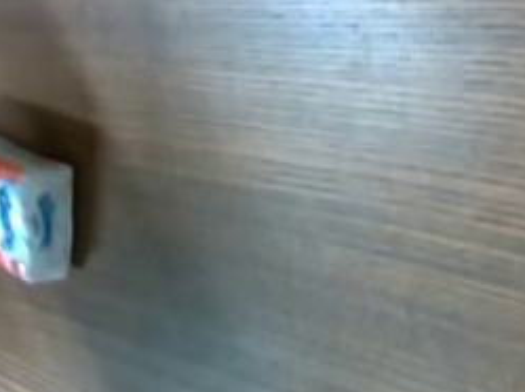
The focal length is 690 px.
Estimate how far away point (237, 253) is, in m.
0.26
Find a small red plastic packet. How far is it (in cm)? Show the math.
Pixel: (3, 190)
Opposite edges: (2, 140), (2, 266)
Apparent size = 266 - 140 = 126 px
Actual size ≈ 5.8 cm
Distance from the camera = focal length * actual size / apparent size = 690 * 5.8 / 126 = 31.8 cm
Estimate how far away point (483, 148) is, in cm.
19.7
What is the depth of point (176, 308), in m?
0.28
